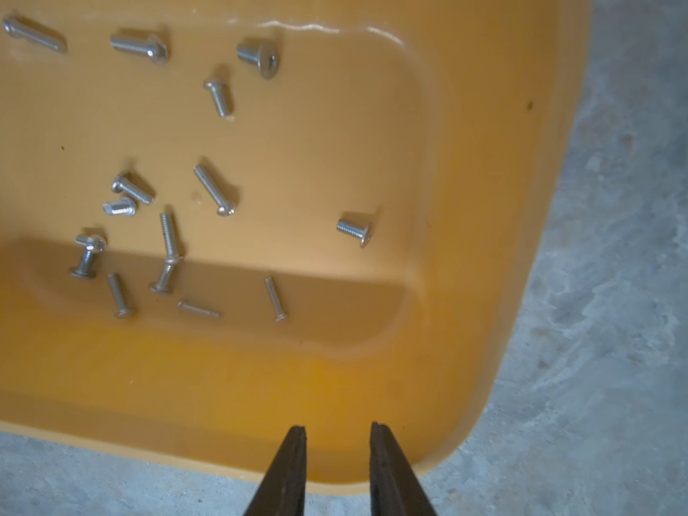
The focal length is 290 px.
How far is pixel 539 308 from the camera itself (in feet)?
0.459

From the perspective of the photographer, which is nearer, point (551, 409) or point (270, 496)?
point (270, 496)

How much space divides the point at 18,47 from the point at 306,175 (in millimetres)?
137

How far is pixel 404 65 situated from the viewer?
119 millimetres

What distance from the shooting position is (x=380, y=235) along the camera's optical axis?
0.136 metres

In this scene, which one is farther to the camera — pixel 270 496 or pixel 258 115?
pixel 258 115

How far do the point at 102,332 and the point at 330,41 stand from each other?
17.9cm

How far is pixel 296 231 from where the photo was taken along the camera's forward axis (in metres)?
0.140

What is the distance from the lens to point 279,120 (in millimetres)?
127

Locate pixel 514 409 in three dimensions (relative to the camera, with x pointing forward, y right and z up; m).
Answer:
(0.155, 0.092, -0.077)

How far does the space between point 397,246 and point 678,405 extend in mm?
160

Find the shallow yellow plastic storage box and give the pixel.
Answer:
(496, 224)

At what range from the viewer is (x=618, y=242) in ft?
0.422

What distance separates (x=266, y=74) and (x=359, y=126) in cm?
4.3

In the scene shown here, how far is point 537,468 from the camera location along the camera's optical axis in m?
0.164

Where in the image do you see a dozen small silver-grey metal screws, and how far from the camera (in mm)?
(214, 189), 137 mm

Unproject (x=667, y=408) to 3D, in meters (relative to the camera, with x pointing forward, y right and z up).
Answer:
(0.146, 0.163, -0.070)

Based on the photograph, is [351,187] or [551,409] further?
[551,409]

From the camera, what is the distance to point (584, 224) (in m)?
0.128
